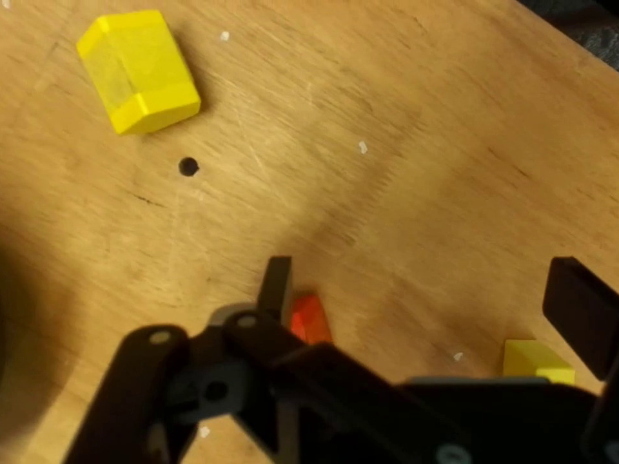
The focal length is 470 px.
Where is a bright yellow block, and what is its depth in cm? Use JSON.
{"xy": [126, 47], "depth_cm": 18.7}
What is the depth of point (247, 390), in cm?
11.5
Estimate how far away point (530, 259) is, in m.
0.243
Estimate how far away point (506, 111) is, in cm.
23.3
